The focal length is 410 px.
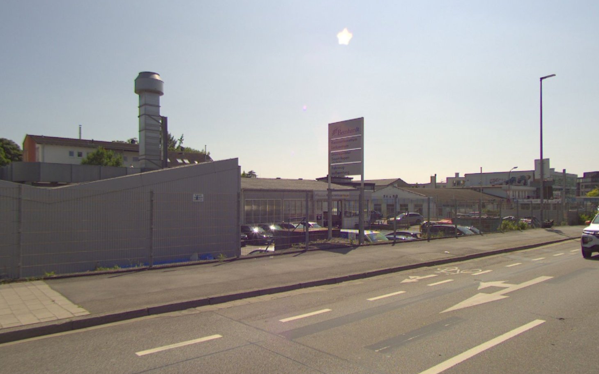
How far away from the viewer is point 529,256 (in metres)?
13.0

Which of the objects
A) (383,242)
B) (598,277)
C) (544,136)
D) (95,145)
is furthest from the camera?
(95,145)

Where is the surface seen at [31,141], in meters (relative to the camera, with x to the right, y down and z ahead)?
(-42.20, -6.87, 62.23)

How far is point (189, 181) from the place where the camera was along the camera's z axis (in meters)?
14.9

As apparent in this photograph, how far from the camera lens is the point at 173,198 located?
572 inches

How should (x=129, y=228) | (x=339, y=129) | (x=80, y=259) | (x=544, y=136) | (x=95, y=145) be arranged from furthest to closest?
(x=95, y=145)
(x=544, y=136)
(x=339, y=129)
(x=129, y=228)
(x=80, y=259)

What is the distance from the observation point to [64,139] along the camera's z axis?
6542cm

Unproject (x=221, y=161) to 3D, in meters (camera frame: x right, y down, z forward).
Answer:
(-3.08, -0.98, 15.92)

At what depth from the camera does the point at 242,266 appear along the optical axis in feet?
30.5

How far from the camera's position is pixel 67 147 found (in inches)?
2445

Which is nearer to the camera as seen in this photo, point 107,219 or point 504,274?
point 504,274

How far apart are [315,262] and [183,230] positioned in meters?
6.55

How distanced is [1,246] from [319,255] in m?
8.84

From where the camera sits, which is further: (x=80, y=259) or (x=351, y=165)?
(x=351, y=165)

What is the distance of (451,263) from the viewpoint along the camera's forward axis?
11.7 metres

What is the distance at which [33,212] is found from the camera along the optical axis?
11.4 m

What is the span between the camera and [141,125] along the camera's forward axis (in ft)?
68.2

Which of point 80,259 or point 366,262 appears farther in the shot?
point 80,259

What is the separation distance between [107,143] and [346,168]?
6488 cm

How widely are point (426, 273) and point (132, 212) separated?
9.45 meters

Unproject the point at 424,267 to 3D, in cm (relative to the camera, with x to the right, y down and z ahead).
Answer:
(320, 201, 1062)

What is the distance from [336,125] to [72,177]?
475 inches

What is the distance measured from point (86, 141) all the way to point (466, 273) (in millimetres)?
71565
